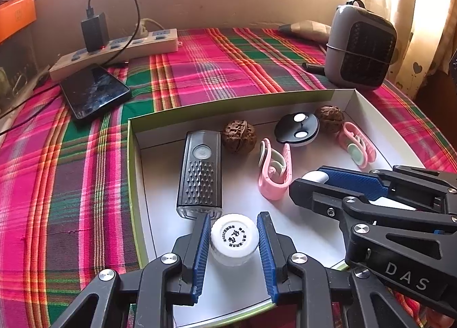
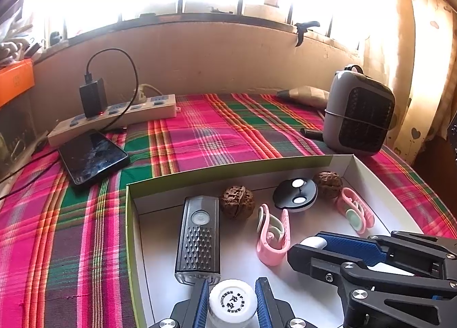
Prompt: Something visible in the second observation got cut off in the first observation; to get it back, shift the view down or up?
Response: Up.

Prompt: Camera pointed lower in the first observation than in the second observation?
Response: Yes.

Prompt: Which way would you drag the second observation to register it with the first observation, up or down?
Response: Up.

